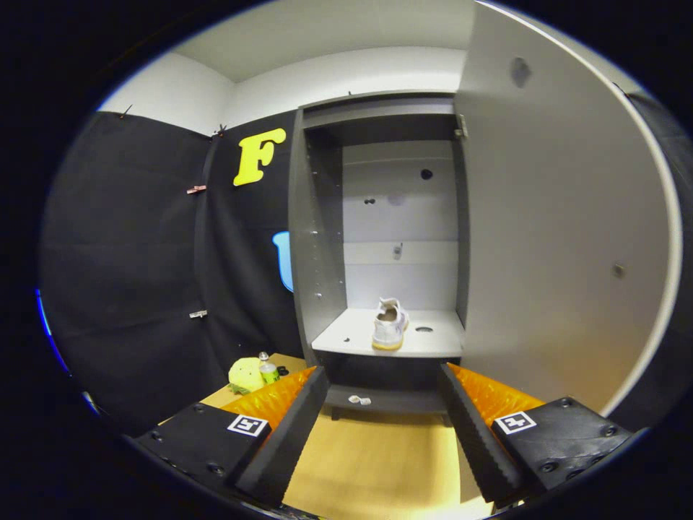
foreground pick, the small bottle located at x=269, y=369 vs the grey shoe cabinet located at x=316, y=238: grey shoe cabinet
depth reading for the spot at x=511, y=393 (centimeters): 7.5
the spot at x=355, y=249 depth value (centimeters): 70.9
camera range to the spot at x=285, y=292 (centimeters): 93.3
